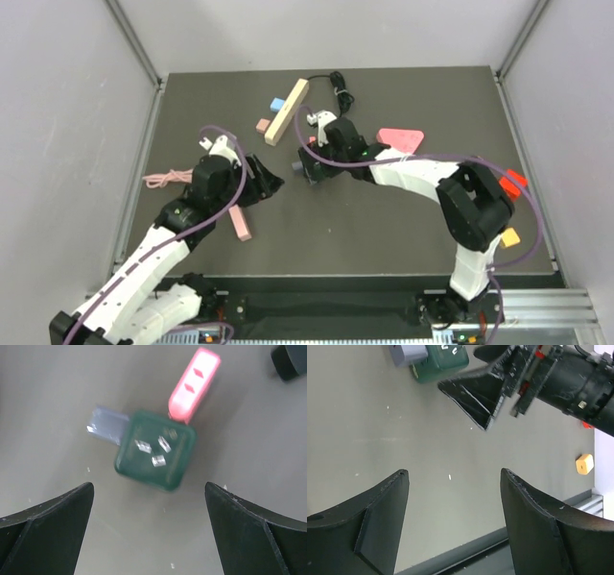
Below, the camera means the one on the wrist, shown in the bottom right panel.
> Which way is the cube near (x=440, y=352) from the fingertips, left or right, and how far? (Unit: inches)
Approximately 0.7 in left.
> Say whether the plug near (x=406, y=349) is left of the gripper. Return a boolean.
true
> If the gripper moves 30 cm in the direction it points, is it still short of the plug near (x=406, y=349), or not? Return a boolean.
false
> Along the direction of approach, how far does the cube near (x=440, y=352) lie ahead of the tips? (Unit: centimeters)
18.0 cm ahead.
